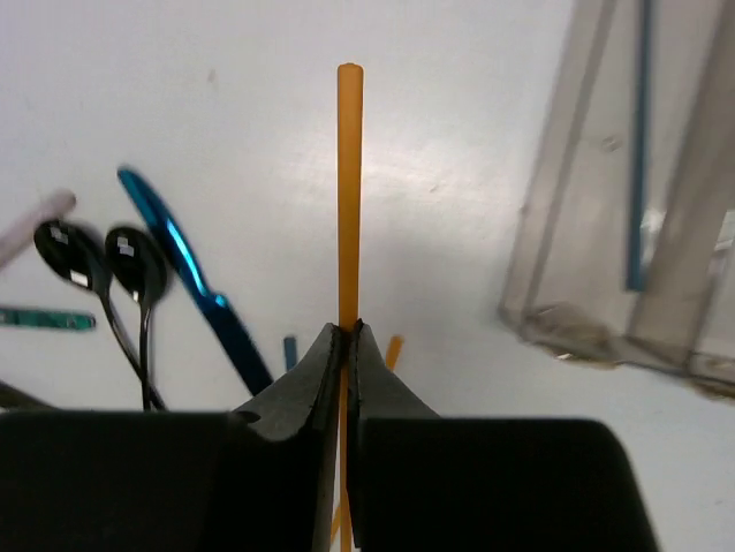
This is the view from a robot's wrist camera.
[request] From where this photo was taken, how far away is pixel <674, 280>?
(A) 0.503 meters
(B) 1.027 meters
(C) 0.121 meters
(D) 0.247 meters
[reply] D
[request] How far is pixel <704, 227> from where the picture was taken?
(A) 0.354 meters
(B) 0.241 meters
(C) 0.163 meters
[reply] B
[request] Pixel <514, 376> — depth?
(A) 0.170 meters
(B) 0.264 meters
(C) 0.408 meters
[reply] B
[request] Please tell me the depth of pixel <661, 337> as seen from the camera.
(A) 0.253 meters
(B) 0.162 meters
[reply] A
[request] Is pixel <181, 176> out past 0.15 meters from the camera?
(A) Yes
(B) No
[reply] A
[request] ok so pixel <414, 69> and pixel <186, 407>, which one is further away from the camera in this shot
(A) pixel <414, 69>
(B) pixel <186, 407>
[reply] B
